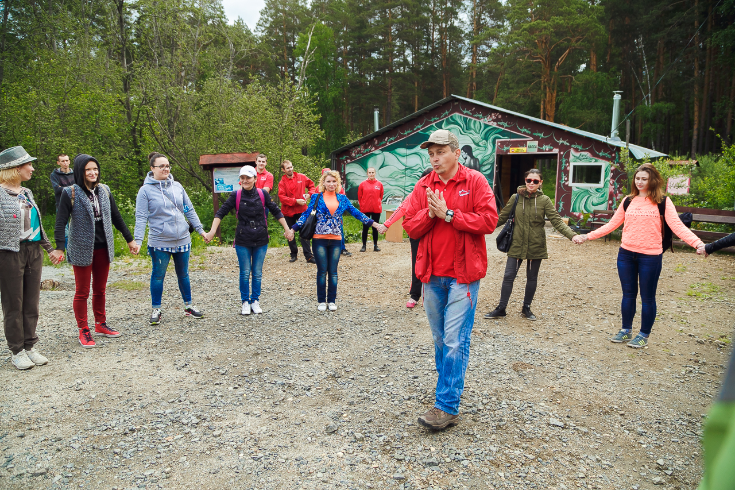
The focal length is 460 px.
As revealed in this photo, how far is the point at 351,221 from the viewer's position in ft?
59.5

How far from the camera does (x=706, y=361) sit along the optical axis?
15.8 feet

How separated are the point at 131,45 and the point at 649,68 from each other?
115ft

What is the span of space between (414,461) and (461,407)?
34.4 inches

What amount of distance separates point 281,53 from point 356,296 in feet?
111

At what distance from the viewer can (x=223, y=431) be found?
3.48 meters

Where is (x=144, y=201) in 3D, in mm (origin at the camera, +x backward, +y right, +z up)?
(-5598, -2721, 527)

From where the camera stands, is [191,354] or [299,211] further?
[299,211]

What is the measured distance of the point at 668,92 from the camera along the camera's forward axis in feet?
115

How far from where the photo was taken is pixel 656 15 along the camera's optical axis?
98.1 ft

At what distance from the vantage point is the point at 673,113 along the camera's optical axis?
1353 inches

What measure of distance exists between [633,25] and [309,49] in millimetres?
23524

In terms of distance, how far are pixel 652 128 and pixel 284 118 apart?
2807 centimetres

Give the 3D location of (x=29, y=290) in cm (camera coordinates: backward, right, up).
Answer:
(-448, -331, -44)

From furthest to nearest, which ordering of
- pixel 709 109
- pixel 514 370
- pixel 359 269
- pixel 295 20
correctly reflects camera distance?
1. pixel 295 20
2. pixel 709 109
3. pixel 359 269
4. pixel 514 370

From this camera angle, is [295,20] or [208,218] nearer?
[208,218]

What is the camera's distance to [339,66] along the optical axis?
38.1 m

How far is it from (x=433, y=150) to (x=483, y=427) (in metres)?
2.13

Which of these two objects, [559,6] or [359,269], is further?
[559,6]

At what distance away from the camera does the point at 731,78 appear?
27719mm

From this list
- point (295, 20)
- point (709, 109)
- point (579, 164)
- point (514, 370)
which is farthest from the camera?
point (295, 20)

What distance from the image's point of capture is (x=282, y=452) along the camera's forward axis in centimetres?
320

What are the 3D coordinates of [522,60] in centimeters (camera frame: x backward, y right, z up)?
(-3180, 1079, 1284)
